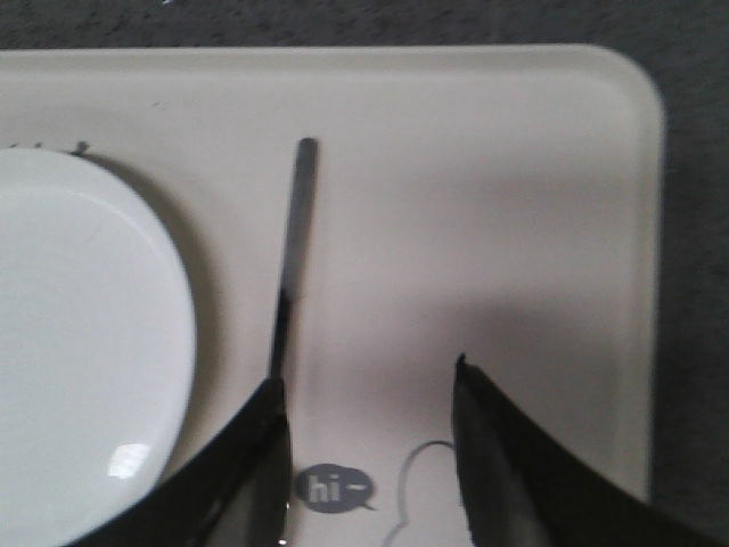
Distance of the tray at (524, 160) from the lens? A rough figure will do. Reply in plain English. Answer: The camera is 0.23 meters from the tray at (524, 160).
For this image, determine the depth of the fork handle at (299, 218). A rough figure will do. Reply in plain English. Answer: Roughly 0.24 meters from the viewpoint.
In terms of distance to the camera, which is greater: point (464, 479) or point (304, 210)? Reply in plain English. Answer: The farther one is point (304, 210).
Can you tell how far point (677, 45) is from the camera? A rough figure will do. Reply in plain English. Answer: The depth is 0.24 meters.
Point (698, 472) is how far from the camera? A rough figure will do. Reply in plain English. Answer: That's 0.21 meters.
